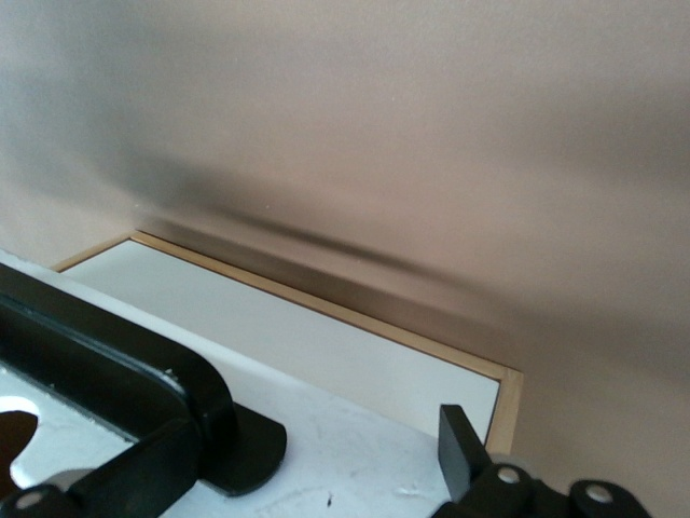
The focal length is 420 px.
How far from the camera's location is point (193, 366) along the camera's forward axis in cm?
13.9

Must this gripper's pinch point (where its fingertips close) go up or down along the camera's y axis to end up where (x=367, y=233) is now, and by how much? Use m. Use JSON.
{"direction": "up", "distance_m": 0.076}

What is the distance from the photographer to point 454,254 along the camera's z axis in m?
0.236

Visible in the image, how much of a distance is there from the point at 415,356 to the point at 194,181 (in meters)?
0.198

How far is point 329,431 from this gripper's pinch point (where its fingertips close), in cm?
1.0

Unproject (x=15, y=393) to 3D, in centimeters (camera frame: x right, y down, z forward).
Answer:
(-13.4, 5.3, 16.7)

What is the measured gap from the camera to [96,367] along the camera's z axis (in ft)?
0.493

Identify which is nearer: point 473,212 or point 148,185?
point 473,212

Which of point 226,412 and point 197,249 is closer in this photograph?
point 226,412

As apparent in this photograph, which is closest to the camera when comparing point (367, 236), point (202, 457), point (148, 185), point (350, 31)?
point (202, 457)

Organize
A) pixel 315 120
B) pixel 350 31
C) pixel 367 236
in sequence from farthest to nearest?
pixel 367 236
pixel 315 120
pixel 350 31

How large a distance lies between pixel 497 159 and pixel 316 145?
10.2 centimetres

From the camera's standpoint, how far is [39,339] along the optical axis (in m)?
0.163

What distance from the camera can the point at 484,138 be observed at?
20.1cm

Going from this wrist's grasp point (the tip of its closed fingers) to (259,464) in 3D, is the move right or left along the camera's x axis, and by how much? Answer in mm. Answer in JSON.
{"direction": "left", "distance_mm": 19}

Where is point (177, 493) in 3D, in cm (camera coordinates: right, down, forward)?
(-5.5, 7.5, 13.2)

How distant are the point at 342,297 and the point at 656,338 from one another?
0.590 ft

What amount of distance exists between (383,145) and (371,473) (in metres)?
0.159

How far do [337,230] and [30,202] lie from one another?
360 millimetres

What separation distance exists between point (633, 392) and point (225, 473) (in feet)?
0.708

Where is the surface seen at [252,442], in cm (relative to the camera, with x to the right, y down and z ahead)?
(-3.3, 6.4, 14.5)

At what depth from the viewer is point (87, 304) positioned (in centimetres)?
15.7

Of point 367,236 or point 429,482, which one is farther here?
point 367,236

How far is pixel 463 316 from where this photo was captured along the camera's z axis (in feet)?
0.828

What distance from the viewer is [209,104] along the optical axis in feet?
0.870

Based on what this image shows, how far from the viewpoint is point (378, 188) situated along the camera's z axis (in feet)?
0.784

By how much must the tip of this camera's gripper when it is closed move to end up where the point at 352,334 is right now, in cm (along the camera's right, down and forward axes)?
(1.4, -1.2, 10.6)
